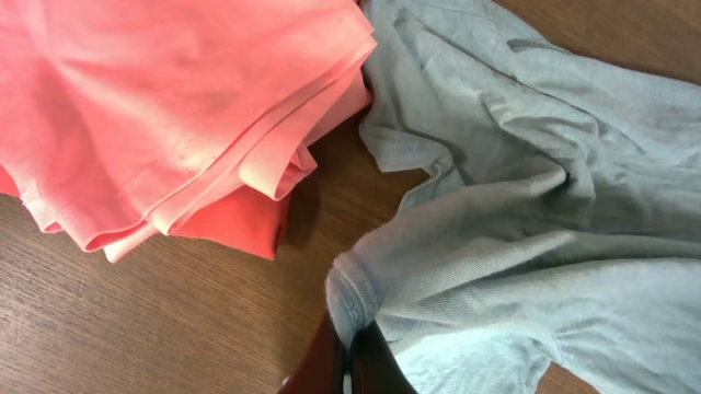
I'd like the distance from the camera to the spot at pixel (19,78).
Roughly 16.7 centimetres

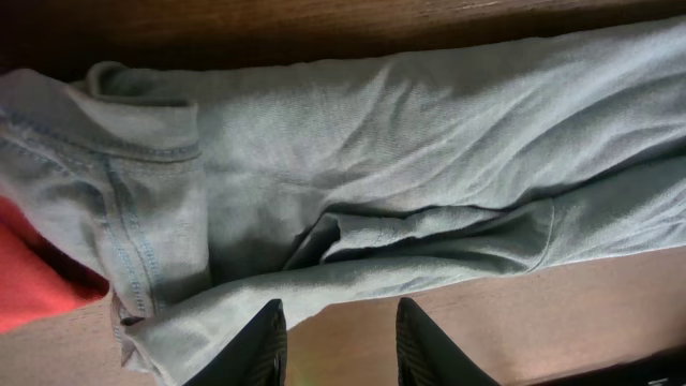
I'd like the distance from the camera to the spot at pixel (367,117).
Roughly 13.1 centimetres

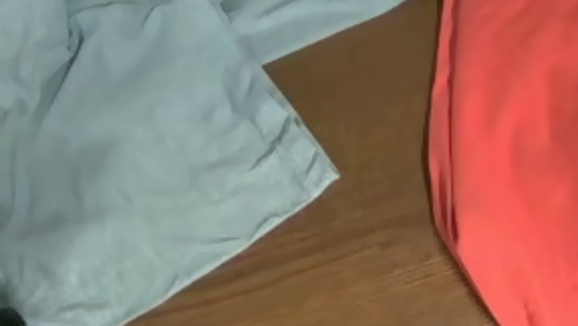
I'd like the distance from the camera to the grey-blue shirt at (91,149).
Roughly 44.1 centimetres

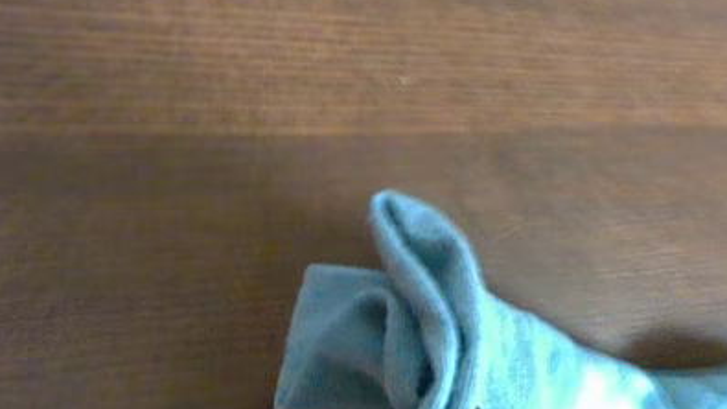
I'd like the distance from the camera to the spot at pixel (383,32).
Roughly 16.9 centimetres

